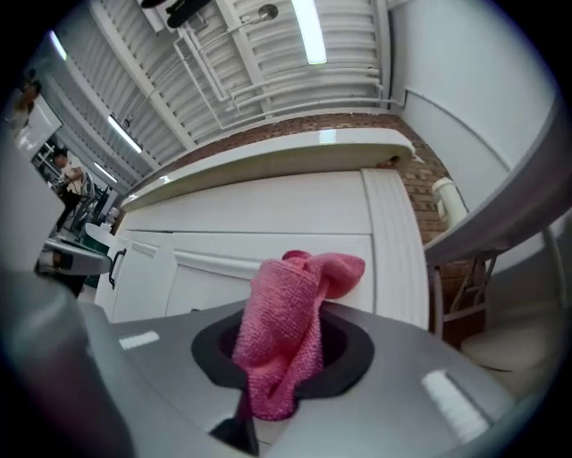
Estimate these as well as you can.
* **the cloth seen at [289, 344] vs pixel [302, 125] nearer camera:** the cloth seen at [289, 344]
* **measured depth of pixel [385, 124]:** 1033 mm
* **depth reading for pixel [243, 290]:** 124 mm
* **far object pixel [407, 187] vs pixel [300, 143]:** pixel [407, 187]
